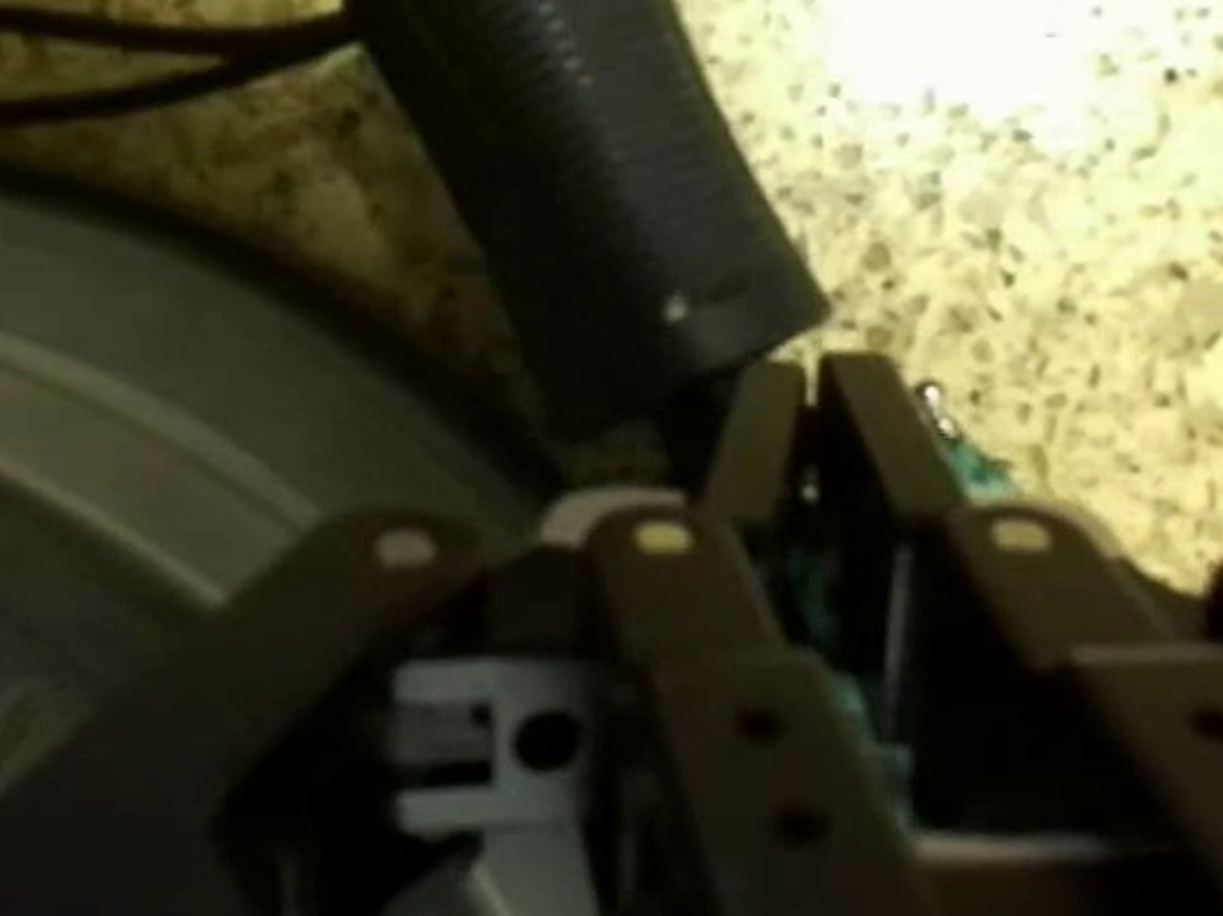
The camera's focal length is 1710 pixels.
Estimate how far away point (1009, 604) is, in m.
0.120
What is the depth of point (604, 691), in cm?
11.6
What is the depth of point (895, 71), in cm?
21.4
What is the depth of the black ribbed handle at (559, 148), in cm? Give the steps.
Real size ≈ 2.9 cm
Edge pixels: (455, 202), (701, 76)
Size in the image = √((701 - 455)² + (202 - 76)²) = 276 px
Depth = focal length × real size / size in the image = 1710 × 2.9 / 276 = 18.0 cm
